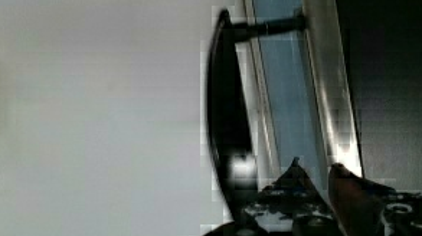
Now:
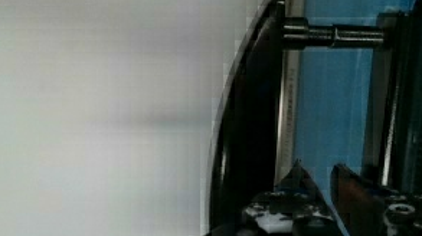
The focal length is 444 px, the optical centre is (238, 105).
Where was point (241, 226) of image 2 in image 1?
on the gripper
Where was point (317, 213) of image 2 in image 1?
on the gripper
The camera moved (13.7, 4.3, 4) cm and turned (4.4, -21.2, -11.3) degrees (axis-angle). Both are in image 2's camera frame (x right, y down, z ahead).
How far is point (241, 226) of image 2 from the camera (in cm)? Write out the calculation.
In image 1: it moves with the camera, so can't triangulate
Estimated depth ≈ 10.9 cm
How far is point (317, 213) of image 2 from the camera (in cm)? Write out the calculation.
In image 1: it moves with the camera, so can't triangulate
Estimated depth ≈ 12.1 cm
